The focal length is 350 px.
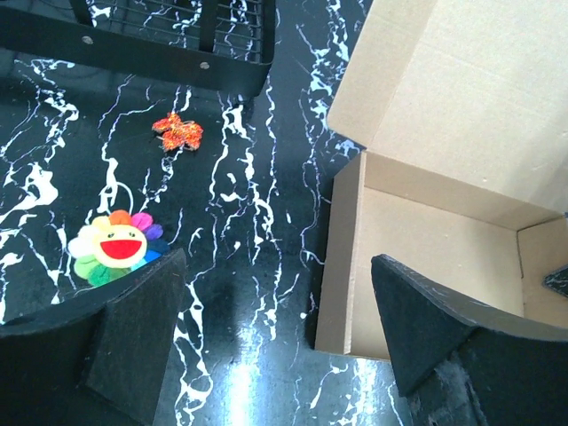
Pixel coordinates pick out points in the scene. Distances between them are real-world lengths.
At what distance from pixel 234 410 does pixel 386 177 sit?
261mm

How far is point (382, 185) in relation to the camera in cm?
37.8

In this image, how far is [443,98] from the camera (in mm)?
305

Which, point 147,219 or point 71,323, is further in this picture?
point 147,219

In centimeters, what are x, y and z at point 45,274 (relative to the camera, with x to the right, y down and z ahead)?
(-19.0, 4.6, 27.2)

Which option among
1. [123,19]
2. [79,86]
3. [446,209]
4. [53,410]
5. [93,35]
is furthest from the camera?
[446,209]

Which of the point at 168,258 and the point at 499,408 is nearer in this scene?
the point at 499,408

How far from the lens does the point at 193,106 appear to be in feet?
1.159

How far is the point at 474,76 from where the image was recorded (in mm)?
298

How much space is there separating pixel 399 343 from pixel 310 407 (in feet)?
0.754

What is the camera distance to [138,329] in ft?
0.328

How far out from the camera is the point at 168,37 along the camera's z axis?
1.208ft

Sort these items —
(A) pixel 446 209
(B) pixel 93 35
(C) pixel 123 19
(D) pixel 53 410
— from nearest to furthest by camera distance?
(D) pixel 53 410 → (B) pixel 93 35 → (C) pixel 123 19 → (A) pixel 446 209

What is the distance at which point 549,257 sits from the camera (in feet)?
1.257

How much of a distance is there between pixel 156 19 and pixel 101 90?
10.8cm

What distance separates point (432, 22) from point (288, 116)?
0.539ft

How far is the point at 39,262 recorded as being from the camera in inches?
10.74

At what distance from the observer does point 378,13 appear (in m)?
0.253

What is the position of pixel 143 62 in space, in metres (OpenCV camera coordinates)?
(-0.126, -0.137, 0.305)

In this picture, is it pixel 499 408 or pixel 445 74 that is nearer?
pixel 499 408

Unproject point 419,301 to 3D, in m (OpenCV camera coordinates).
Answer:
(0.039, 0.024, 0.099)

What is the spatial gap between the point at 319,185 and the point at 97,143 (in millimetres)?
218

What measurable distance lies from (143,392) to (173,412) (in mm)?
201
